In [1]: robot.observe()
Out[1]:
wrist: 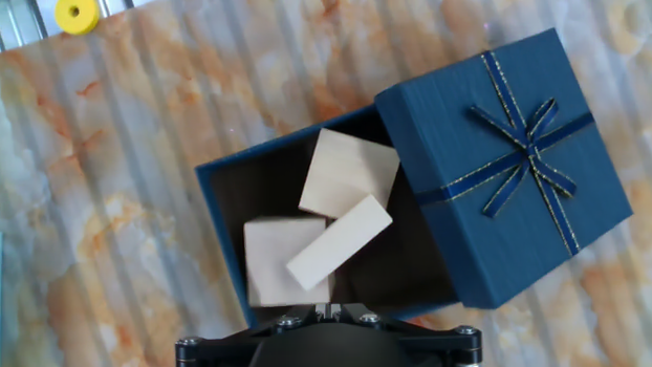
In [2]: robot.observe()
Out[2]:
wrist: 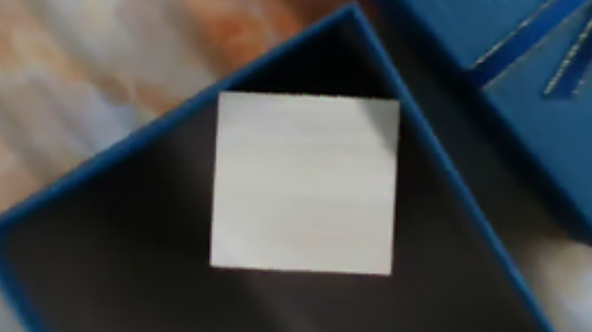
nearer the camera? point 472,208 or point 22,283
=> Point 472,208
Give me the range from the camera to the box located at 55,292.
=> 0.373 m
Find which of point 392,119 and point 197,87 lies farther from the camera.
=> Point 197,87
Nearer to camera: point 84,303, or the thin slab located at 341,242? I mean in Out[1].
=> The thin slab located at 341,242
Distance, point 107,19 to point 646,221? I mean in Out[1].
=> 0.474 m
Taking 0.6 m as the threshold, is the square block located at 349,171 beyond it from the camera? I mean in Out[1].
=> No
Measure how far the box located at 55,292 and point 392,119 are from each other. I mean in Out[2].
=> 0.149 m
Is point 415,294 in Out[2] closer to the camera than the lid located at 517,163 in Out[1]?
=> No
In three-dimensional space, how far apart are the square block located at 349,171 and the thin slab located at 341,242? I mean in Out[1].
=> 0.051 m
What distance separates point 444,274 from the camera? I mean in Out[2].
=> 0.380 m
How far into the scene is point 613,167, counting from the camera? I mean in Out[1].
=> 0.347 m
